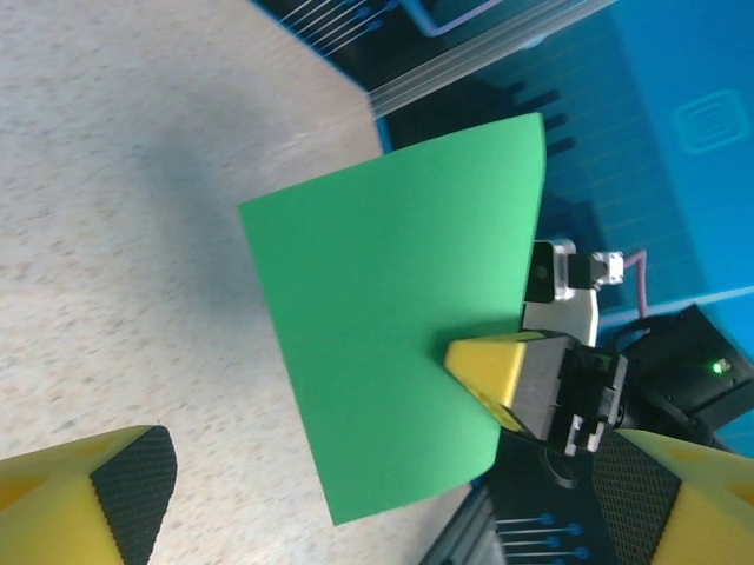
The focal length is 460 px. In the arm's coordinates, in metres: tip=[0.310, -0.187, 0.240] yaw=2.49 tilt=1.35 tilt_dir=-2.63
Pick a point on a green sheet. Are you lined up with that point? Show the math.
Green sheet: at (394, 256)
Going straight down, the gripper lands: left of the image
Error right in the image ≈ 0.080 m
Error up in the image ≈ 0.125 m
Image right, in the arm's axes = (cos(yaw), sin(yaw)) = (cos(2.49), sin(2.49)) = (-0.795, 0.606)
Image up, in the arm's axes = (-sin(yaw), cos(yaw)) = (-0.606, -0.795)
Move = error right · image right + error up · image up = 0.080 · (-0.795, 0.606) + 0.125 · (-0.606, -0.795) = (-0.139, -0.051) m
New position = tip + move = (0.310, -0.187) + (-0.139, -0.051) = (0.171, -0.238) m
Length of the move = √((-0.139)² + (-0.051)²) = 0.148 m
Lined up (within 0.02 m)? 0.148 ≥ 0.02, so no
